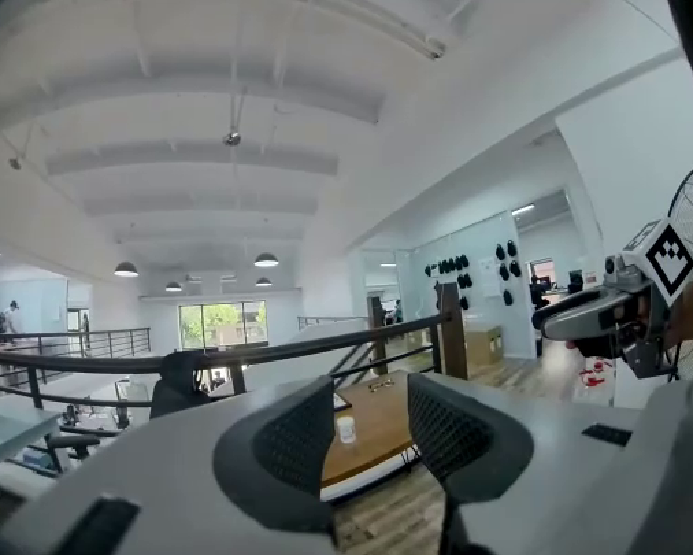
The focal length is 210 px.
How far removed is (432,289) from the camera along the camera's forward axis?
4.262 m

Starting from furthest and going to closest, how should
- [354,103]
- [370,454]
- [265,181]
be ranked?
[265,181] → [354,103] → [370,454]

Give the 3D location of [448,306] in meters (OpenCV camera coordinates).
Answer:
(0.895, 0.258, 1.677)

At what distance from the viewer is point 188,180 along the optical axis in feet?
10.651

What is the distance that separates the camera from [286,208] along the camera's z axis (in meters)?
4.660

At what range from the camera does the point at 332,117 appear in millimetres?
2389

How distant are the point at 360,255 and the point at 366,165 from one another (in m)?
1.940

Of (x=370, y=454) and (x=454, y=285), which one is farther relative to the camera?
(x=454, y=285)

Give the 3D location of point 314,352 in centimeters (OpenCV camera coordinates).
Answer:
(-19.1, 43.5, 116.2)

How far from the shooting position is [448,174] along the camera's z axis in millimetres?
1495

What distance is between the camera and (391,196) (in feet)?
7.373

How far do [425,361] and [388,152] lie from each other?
140.39 inches

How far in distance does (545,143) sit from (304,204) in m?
4.851

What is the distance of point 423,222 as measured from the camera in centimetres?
433.1

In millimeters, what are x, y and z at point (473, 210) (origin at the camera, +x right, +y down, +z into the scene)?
(2257, -1225, 3209)

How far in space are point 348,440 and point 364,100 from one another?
10.766ft

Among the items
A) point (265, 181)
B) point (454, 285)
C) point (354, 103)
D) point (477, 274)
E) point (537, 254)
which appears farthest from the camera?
point (537, 254)

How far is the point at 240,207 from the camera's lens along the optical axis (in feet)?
13.839

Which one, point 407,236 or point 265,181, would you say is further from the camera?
point 407,236

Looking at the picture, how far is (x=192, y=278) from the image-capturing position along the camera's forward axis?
5.533 m

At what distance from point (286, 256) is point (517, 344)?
659.2cm

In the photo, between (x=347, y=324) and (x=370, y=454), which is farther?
(x=347, y=324)

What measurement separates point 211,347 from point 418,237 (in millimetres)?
6793
